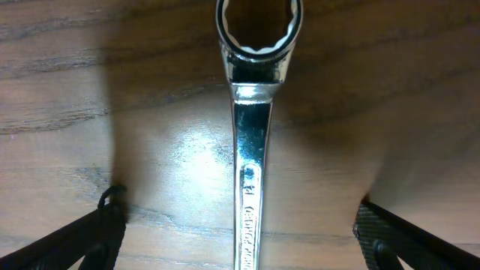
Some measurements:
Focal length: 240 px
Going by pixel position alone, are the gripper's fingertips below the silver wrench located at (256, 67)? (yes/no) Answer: Yes.
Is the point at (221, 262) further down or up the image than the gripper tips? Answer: Down.
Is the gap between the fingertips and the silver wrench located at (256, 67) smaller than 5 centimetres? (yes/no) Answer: No.
